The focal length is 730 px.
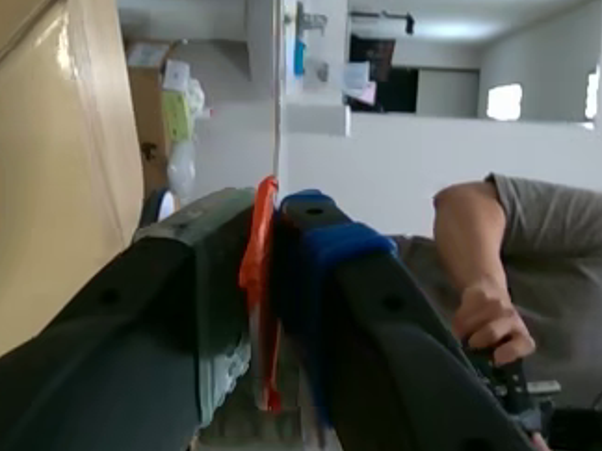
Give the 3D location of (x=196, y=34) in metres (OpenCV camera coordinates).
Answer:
(-0.327, -0.601, 2.274)

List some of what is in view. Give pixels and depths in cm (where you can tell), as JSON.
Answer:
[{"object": "person", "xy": [571, 292], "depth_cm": 102.8}, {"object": "stem", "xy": [261, 310]}]

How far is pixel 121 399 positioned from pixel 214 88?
231.9 cm

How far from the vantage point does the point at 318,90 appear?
2.394 m

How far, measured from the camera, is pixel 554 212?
1.026m

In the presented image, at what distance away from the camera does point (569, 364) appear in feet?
3.379

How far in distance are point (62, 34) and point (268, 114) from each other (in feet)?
7.166

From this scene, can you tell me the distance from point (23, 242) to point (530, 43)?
257.0 cm

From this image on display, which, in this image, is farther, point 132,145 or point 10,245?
point 132,145

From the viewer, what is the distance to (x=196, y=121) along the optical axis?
7.748 ft

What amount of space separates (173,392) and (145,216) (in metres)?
0.605

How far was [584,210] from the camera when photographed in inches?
40.46

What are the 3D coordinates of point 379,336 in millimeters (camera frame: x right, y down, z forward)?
(9, 12, 81)

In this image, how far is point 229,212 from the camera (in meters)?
0.113

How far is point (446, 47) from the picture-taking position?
8.322 feet

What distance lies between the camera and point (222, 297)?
10.8cm

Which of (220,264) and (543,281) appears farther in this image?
(543,281)
